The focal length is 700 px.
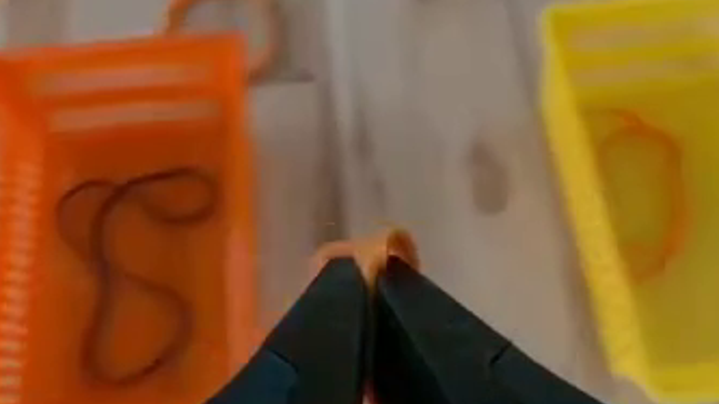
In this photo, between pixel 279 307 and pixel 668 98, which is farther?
pixel 668 98

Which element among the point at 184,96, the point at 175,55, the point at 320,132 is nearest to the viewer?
the point at 175,55

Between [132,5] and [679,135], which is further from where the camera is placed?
[132,5]

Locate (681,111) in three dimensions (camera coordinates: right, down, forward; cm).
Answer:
(14.3, -4.1, 32.2)

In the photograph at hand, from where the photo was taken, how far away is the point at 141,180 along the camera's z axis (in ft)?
1.006

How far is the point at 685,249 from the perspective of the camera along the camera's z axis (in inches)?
11.86

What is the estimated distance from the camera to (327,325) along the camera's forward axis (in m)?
0.080

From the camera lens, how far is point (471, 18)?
344 mm

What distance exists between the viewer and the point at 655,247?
0.988 ft

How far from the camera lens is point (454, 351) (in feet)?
0.244

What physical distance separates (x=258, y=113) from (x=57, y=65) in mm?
92

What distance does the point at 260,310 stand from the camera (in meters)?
0.292

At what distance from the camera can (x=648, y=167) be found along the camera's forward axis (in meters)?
0.313

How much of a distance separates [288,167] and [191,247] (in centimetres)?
5.6

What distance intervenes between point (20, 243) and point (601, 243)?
229mm

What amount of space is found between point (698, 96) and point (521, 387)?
298mm

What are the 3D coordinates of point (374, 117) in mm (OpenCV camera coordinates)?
(6, -39, 324)

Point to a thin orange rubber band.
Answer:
(363, 247)
